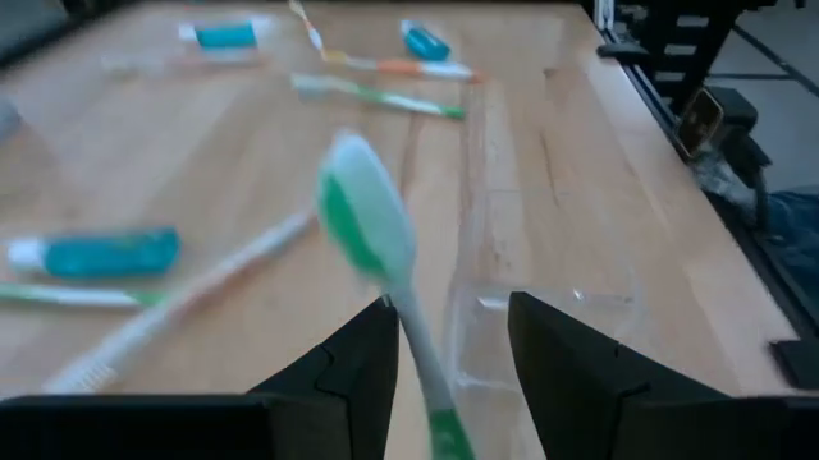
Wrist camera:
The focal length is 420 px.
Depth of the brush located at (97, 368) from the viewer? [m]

0.212 m

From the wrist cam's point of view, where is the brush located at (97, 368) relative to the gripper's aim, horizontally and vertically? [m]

left 0.173 m / down 0.083 m

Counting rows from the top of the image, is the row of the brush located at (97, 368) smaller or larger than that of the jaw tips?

larger

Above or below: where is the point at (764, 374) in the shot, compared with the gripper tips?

below

